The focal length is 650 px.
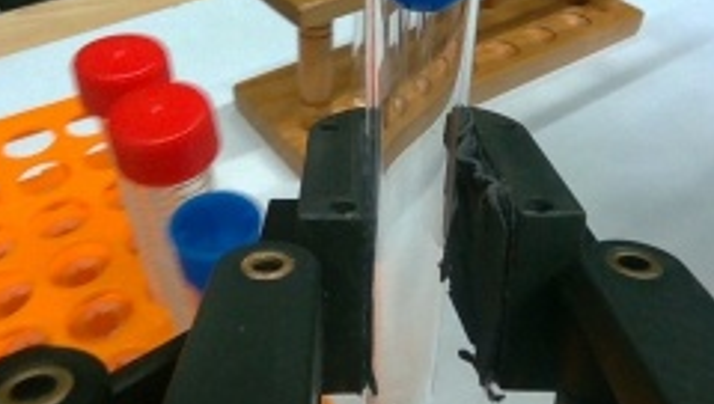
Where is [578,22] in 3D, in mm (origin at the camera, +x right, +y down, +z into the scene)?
(131, -106, 373)

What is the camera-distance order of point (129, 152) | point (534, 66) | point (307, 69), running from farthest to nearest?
point (534, 66) > point (307, 69) > point (129, 152)

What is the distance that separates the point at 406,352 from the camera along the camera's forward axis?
9.8 cm

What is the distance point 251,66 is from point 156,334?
21.2 centimetres

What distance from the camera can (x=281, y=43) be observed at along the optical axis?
0.374m

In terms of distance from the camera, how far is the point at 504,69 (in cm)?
33.2

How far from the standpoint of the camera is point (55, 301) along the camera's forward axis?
183mm

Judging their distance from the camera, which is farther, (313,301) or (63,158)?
(63,158)

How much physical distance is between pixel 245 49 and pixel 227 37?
0.018 meters

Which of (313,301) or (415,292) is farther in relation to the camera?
(415,292)

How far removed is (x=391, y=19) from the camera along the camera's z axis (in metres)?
0.066

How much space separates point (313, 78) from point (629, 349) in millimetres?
227

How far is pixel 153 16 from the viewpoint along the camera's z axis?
15.56 inches

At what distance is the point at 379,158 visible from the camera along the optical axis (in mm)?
78

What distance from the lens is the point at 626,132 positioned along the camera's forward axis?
31.8 centimetres

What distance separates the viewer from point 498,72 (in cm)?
33.0

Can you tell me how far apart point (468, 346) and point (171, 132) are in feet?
0.480

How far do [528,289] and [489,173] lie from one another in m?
0.016

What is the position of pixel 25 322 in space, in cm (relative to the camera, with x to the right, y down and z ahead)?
(-9.0, 3.2, 17.7)

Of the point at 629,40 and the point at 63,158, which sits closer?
the point at 63,158

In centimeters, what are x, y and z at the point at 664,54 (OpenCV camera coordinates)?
(17.9, -8.6, 37.0)

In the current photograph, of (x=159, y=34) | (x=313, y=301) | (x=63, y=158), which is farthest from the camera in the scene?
(x=159, y=34)

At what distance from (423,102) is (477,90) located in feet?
0.861
